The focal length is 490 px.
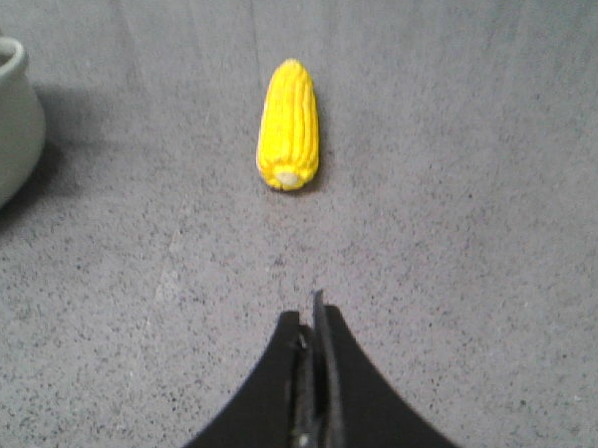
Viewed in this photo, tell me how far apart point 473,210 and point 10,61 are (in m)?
0.352

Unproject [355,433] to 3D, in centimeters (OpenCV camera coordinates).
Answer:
(0.8, 2.8, 6.7)

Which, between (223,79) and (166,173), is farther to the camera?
(223,79)

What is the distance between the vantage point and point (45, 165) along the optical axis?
1.451 feet

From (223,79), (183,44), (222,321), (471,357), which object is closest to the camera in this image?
(471,357)

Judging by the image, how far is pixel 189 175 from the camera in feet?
1.409

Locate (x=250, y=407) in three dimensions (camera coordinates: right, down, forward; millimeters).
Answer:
(-7, 28, 75)

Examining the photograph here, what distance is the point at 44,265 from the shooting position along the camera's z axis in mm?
365

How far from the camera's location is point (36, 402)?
0.971 feet

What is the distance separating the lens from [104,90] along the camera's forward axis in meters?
0.525

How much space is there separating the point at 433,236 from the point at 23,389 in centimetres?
29.3

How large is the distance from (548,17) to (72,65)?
0.584 m

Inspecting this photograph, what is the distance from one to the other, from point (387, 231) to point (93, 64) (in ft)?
1.321

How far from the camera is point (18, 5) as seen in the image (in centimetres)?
68.0

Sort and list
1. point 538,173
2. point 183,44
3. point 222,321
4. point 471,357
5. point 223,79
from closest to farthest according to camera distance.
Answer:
point 471,357
point 222,321
point 538,173
point 223,79
point 183,44

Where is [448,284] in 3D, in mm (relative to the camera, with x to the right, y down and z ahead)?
(105, 42, 346)

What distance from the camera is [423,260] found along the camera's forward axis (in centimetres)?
36.0

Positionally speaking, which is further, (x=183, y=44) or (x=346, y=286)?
(x=183, y=44)

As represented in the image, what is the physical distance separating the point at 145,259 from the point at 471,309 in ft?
0.771

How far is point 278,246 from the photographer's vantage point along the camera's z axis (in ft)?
1.223

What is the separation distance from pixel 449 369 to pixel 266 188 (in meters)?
0.203

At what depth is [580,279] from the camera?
0.345 m

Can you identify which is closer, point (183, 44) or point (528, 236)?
point (528, 236)
